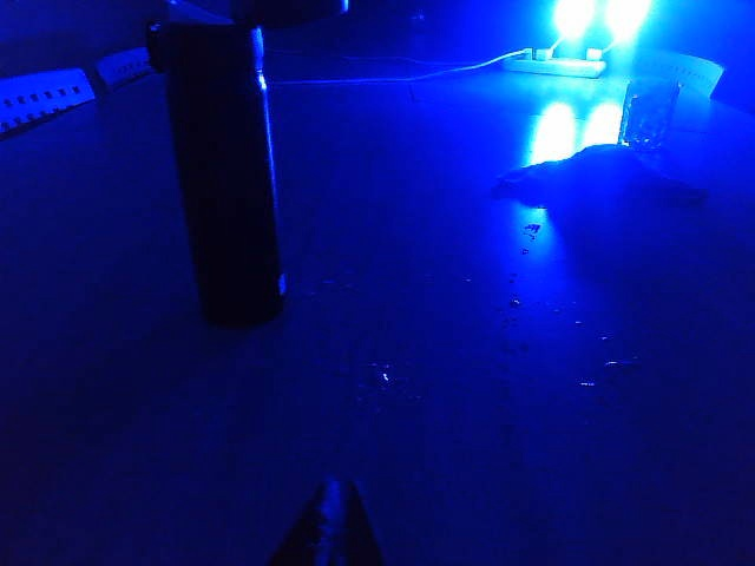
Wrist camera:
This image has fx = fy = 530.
What's the minimum gripper opening that fits around the black thermos cup?
[1] 4.3 inches [2] 13.9 inches [3] 7.7 inches [4] 2.4 inches
Answer: [4]
What is the true length of the black thermos cup, not its size in pixels?
[1] 15.7 inches [2] 8.1 inches [3] 30.7 inches
Answer: [2]
Which object has the greater depth, the black thermos cup or the dark crumpled cloth?
[1] the dark crumpled cloth [2] the black thermos cup
Answer: [1]
